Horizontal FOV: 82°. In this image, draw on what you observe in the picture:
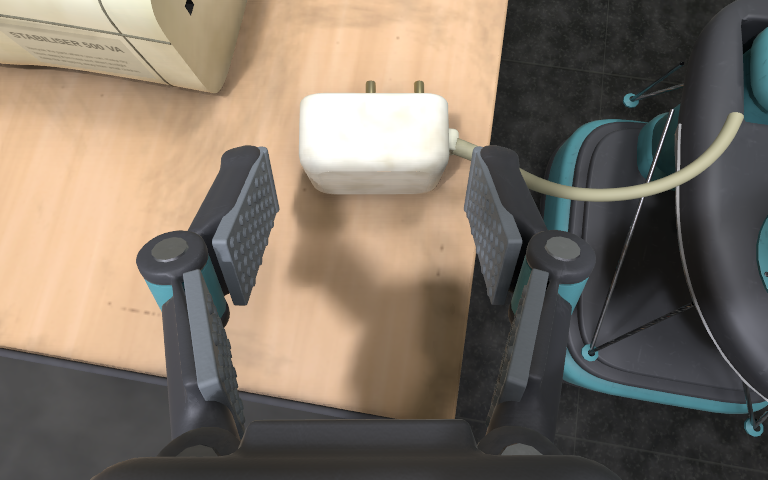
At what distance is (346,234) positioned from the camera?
183 millimetres

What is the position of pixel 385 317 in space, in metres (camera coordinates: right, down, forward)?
(0.001, 0.031, 0.176)

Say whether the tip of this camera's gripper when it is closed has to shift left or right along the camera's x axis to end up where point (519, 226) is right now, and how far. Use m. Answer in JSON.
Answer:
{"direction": "right", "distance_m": 0.038}

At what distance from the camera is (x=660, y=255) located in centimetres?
75.0

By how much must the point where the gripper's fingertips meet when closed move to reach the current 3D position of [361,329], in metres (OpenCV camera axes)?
(-0.005, 0.049, 0.039)

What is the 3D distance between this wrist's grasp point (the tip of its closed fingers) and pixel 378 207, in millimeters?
49

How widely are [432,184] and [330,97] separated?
1.96 inches

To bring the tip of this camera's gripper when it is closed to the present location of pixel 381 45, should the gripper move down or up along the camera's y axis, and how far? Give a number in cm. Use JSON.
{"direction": "up", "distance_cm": 7.6}

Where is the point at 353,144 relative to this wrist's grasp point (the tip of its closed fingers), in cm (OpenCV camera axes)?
(-0.6, -1.8, 0.9)

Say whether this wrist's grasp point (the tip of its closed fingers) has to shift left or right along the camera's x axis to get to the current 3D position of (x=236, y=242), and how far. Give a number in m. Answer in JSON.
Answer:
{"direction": "left", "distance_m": 0.032}

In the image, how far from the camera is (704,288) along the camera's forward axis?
1.686 ft

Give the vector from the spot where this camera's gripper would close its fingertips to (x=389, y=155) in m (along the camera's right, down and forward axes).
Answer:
(0.006, -0.015, 0.009)

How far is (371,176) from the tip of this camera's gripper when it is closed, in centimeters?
2.2

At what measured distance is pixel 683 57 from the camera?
40.19 inches

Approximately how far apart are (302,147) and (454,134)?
5.4 cm

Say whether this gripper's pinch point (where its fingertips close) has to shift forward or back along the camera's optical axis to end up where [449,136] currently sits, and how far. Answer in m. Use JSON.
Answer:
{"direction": "forward", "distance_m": 0.022}

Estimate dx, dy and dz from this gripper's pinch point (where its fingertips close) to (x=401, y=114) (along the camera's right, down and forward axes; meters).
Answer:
(0.010, -0.029, 0.010)

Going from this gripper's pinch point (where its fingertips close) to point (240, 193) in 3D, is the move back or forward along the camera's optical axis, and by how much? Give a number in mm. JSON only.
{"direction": "back", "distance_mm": 19}

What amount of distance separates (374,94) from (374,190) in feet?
0.132

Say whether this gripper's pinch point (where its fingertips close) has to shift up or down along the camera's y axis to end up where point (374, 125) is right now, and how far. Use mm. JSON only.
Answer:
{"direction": "up", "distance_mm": 25}
